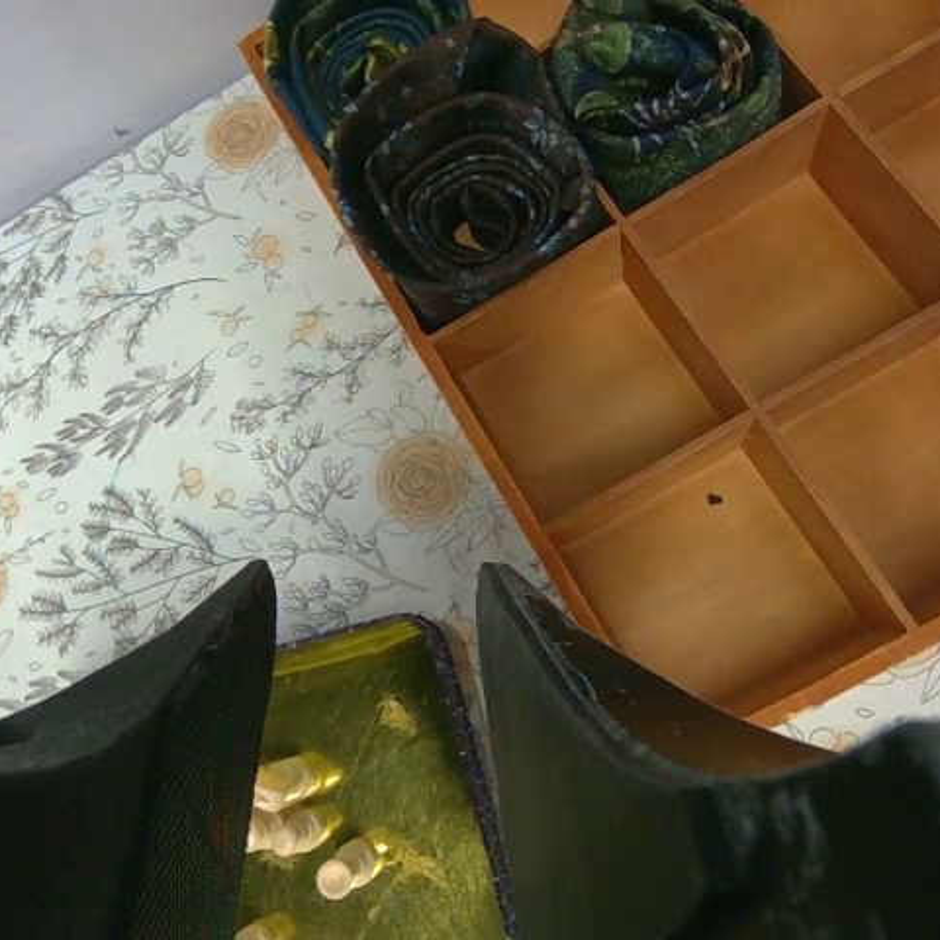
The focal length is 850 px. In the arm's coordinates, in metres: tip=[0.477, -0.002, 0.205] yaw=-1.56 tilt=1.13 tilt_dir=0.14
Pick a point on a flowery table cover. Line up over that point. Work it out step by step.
Flowery table cover: at (128, 410)
Where the gripper would land: (515, 641)
Offset right in the image ≈ -0.180 m
Offset up in the image ≈ 0.112 m
Image right, in the arm's axes = (cos(yaw), sin(yaw)) = (cos(-1.56), sin(-1.56)) = (0.011, -1.000)
Image up, in the arm's axes = (-sin(yaw), cos(yaw)) = (1.000, 0.011)
Move = offset right × image right + offset up × image up = -0.180 × (0.011, -1.000) + 0.112 × (1.000, 0.011) = (0.110, 0.181) m
Target = tip + move = (0.477, -0.002) + (0.110, 0.181) = (0.587, 0.179) m
Length of the move = √(0.110² + 0.181²) = 0.212 m
Lined up to begin with (within 0.02 m)? 0.212 ≥ 0.02, so no
